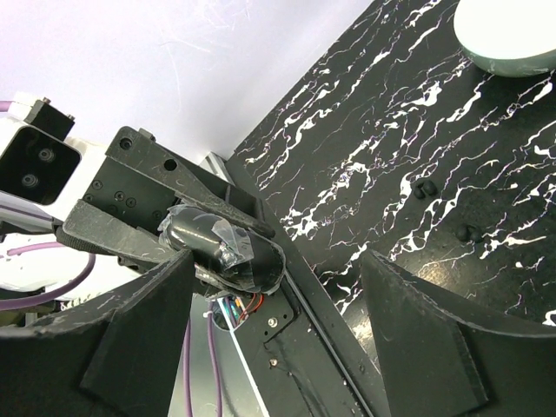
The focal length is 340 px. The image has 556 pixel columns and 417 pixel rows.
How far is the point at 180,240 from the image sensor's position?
151 mm

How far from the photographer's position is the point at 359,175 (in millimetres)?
503

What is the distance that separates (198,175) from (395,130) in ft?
1.185

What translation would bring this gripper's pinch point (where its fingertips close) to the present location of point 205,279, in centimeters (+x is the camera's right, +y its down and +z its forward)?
(-3.4, 1.2, 1.2)

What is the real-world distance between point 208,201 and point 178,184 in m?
0.024

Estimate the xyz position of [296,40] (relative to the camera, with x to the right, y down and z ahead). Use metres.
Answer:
(0.029, -0.322, 0.634)

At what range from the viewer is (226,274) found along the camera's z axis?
0.452 feet

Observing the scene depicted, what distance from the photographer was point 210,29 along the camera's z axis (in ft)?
1.835

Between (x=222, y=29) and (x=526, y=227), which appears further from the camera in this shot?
(x=222, y=29)

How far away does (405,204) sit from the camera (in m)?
0.448

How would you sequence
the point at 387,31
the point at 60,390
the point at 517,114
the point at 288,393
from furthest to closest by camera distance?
1. the point at 387,31
2. the point at 288,393
3. the point at 517,114
4. the point at 60,390

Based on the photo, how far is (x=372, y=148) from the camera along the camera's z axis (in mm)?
505

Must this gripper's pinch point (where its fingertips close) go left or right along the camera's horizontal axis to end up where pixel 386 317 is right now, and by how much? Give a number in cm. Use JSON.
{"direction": "right", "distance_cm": 3.7}

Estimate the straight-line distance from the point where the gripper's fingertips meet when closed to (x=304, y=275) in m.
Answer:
0.365

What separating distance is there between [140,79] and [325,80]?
0.318 m

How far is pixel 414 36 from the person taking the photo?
0.527 meters

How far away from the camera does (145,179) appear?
21.8cm

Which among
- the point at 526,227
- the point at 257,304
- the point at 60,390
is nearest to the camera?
the point at 60,390

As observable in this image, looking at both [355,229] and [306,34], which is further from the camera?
[306,34]

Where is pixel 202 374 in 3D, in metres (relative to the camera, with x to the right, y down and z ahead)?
(-0.127, 0.263, 0.546)

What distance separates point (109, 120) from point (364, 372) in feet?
1.852

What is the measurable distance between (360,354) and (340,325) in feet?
0.144

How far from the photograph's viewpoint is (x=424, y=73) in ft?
1.627

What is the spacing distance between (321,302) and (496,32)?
1.277ft

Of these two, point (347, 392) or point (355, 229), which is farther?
point (355, 229)

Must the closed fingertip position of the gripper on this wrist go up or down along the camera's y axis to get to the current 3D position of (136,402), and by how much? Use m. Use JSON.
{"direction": "down", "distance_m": 0.030}

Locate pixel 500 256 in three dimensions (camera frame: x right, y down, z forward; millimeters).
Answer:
(239, 49, 367)
